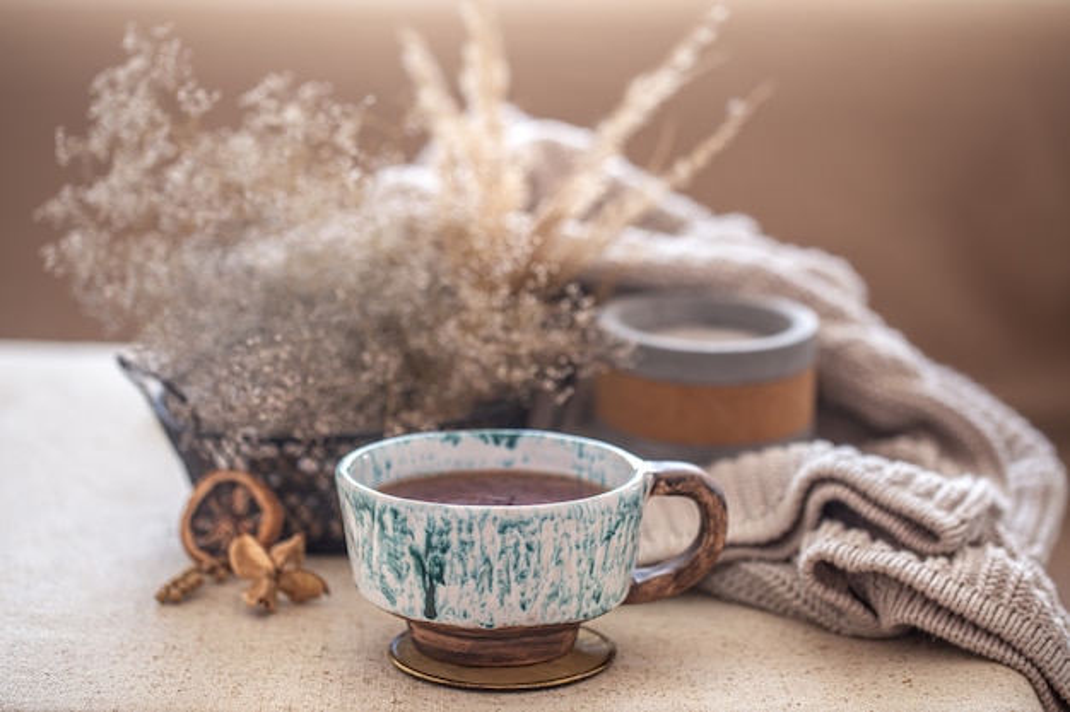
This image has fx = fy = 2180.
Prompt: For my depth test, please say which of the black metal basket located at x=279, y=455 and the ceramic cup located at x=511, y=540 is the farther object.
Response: the black metal basket

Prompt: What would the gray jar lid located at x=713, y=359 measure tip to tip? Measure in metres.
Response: around 0.102 metres

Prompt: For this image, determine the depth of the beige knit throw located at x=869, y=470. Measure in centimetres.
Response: around 91.1 centimetres

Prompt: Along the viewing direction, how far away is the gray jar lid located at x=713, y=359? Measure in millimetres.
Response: around 1006 millimetres

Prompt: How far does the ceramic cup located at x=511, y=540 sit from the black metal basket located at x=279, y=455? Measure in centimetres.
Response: around 17.1 centimetres

